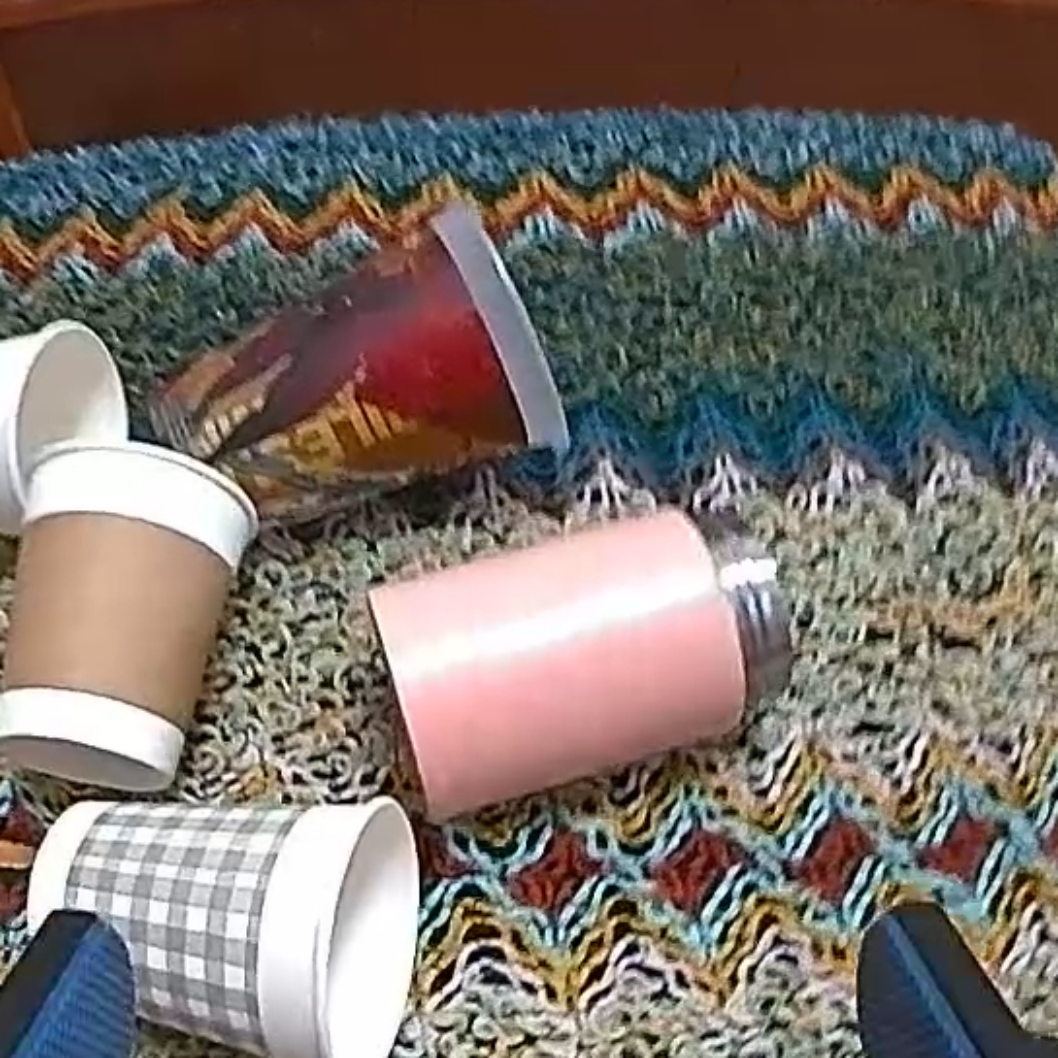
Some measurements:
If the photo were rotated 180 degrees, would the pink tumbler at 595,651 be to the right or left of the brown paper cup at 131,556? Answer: Left
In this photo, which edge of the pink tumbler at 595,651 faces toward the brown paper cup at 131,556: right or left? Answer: Left
